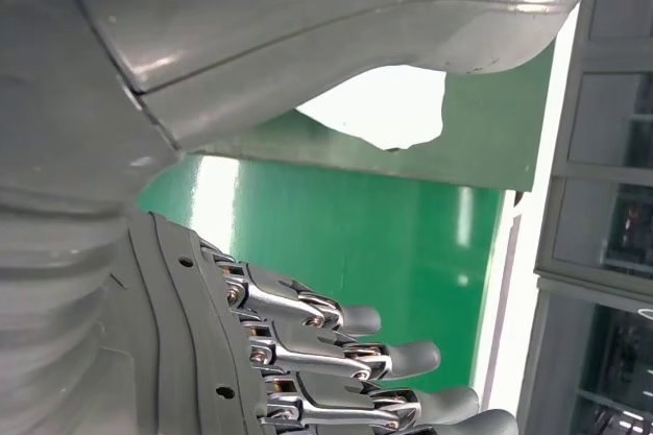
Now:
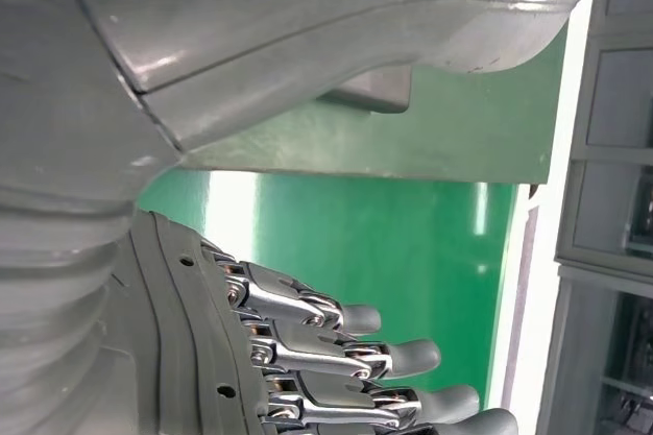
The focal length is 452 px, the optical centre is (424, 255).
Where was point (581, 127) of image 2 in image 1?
[563, 145]
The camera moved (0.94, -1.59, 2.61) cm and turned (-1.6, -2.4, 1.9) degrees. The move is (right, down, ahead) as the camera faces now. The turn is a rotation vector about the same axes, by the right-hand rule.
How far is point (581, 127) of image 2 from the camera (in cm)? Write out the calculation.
In image 1: (563, 145)
Lens distortion: small
Without the rotation = (563, 145) rotated by (1.6, 2.4, -1.9) degrees = (581, 125)
Parallax in y = 125 − 127 = -2 px, too small to triangulate
Estimated depth ≈ 224.8 cm
